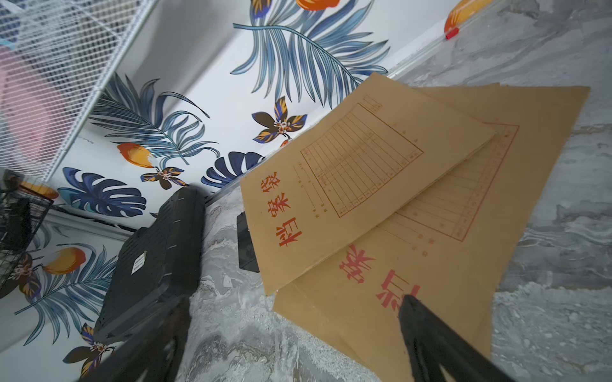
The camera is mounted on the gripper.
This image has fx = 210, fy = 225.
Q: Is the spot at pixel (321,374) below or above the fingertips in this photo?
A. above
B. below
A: B. below
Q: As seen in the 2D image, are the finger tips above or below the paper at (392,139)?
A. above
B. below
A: B. below
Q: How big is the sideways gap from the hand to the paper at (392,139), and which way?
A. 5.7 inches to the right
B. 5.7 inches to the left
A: A. 5.7 inches to the right
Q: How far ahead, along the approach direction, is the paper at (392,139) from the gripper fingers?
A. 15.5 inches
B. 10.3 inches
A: B. 10.3 inches
